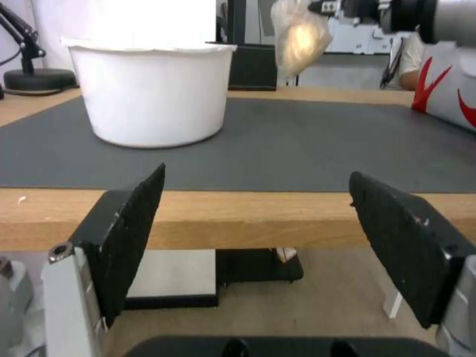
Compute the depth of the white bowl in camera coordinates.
approximately 279 millimeters

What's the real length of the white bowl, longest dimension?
approximately 185 millimeters

